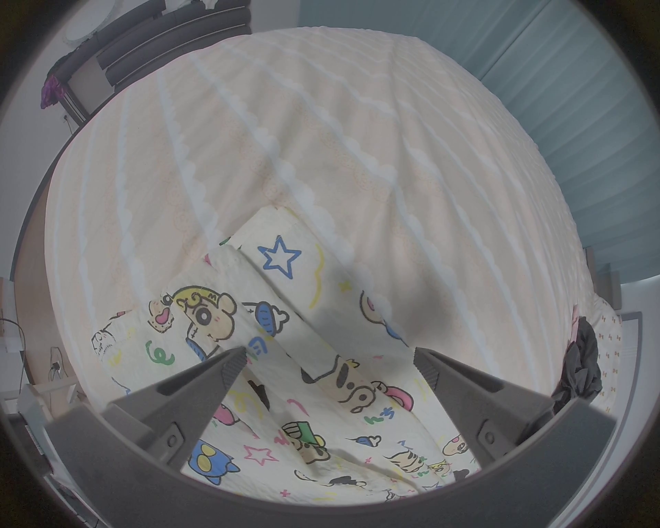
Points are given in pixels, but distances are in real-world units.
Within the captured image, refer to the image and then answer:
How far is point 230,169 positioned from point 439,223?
0.203 m

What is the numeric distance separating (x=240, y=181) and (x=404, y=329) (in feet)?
0.599

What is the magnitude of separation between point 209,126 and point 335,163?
145mm

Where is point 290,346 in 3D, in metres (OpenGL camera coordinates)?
(-0.022, -0.047, -0.095)

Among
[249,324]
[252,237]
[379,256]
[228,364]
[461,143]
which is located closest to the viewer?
[228,364]

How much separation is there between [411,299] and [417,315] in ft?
0.048

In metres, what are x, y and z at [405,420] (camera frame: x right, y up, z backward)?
(0.055, -0.113, -0.096)

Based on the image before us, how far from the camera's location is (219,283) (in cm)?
9.3

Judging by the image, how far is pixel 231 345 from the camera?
0.087 m

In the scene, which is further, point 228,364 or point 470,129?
point 470,129

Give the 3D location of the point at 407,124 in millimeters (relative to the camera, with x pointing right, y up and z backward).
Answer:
(100, 180, -182)

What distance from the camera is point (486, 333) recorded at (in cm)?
15.1

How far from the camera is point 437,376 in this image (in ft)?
0.217

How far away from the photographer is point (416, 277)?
0.470 feet

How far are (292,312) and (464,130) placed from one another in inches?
15.21

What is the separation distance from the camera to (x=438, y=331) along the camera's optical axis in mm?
139

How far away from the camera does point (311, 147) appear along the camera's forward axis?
150 millimetres

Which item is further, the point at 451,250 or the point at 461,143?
the point at 461,143

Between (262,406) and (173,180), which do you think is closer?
(262,406)

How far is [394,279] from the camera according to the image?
0.139 metres

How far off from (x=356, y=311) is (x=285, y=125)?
0.612 feet

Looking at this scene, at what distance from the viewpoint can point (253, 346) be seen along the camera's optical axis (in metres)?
0.089

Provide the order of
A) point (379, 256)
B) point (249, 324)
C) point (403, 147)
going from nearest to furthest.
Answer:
1. point (249, 324)
2. point (379, 256)
3. point (403, 147)
